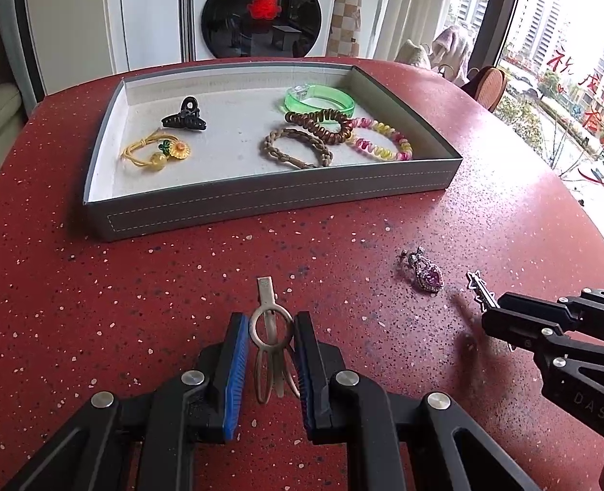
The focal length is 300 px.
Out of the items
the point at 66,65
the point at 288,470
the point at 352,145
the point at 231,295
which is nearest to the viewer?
the point at 288,470

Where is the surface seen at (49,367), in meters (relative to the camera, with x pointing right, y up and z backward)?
(-0.139, -0.070, -0.112)

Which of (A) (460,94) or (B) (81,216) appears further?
(A) (460,94)

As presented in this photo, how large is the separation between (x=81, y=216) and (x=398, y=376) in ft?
0.781

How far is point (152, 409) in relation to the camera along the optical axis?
0.202 ft

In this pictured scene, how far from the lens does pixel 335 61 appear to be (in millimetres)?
448

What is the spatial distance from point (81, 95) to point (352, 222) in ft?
1.352

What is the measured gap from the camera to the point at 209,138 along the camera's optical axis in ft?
0.797

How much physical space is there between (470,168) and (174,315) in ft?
1.070

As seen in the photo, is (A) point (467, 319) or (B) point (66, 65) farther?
(B) point (66, 65)

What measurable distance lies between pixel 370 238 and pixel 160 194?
0.139m

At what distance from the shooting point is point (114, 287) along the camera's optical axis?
0.151 metres

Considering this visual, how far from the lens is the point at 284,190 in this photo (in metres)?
0.188

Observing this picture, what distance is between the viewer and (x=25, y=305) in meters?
0.128

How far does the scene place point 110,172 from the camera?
19.8 cm

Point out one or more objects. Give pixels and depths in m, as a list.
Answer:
- washing machine (268, 0): 0.879 m
- pink heart rhinestone brooch (425, 271): 0.183 m
- grey tray (268, 198): 0.189 m
- beige metal hair clip (268, 339): 0.124 m

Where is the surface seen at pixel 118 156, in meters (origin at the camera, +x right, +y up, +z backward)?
(-0.158, 0.078, -0.216)

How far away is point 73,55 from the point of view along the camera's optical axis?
0.563 metres
